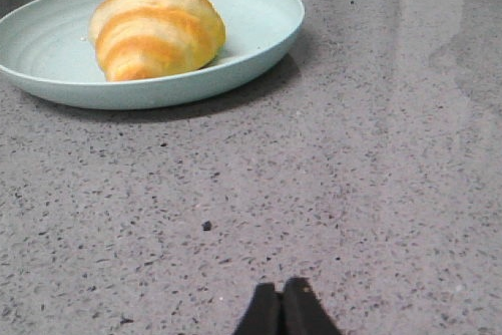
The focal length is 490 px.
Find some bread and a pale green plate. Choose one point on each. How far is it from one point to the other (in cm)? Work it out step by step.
Bread: pixel (155, 29), depth: about 28.0 cm
Pale green plate: pixel (261, 24), depth: about 36.4 cm
Offset across the image: about 6.3 cm
Depth offset = 36.4 - 28.0 = 8.4 cm
Straight-line distance = sqrt(offset across the image^2 + depth offset^2) = sqrt(6.3^2 + 8.4^2) = 10.5 cm
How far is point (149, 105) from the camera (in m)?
0.264
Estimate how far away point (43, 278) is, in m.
0.180
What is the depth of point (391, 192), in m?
0.213
